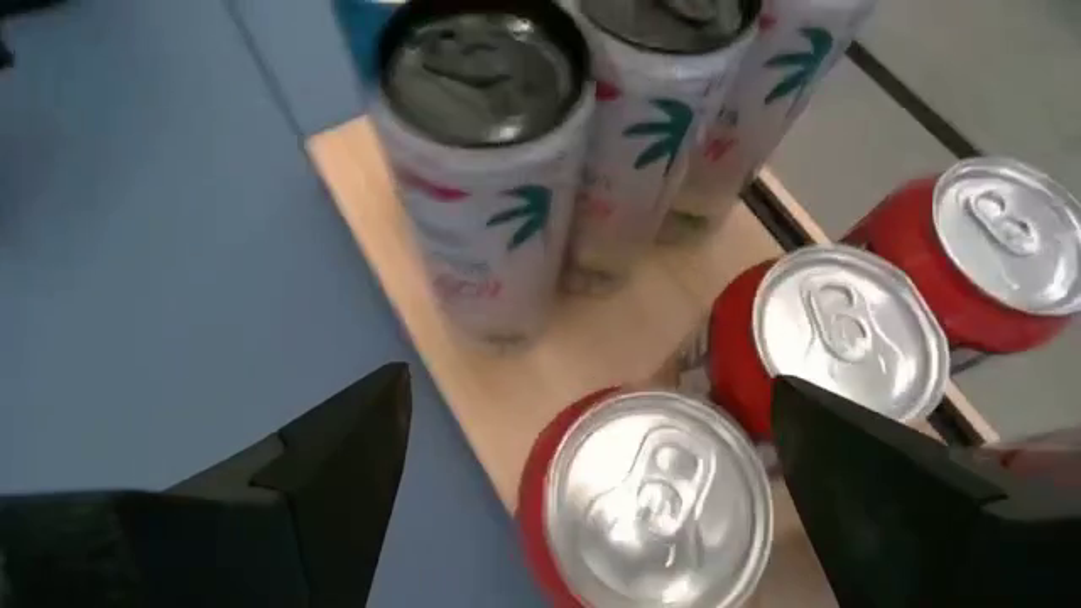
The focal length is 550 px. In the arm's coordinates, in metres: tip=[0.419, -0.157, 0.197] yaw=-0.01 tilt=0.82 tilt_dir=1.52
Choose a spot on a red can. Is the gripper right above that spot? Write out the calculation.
Red can: pixel (651, 497)
Spot straight below the gripper: (584, 433)
Offset right in the picture ≈ 0.016 m
Offset up in the picture ≈ -0.015 m
Picture right, in the arm's axes = (cos(yaw), sin(yaw)) = (cos(-0.01), sin(-0.01)) = (1.000, -0.010)
Picture up, in the arm's axes = (-sin(yaw), cos(yaw)) = (0.010, 1.000)
Move = offset right × picture right + offset up × picture up = 0.016 × (1.000, -0.010) + (-0.015) × (0.010, 1.000) = (0.016, -0.015) m
New position = tip + move = (0.419, -0.157) + (0.016, -0.015) = (0.435, -0.172) m
Length of the move = √(0.016² + (-0.015)²) = 0.022 m
Lined up (within 0.02 m)? 0.022 ≥ 0.02, so no
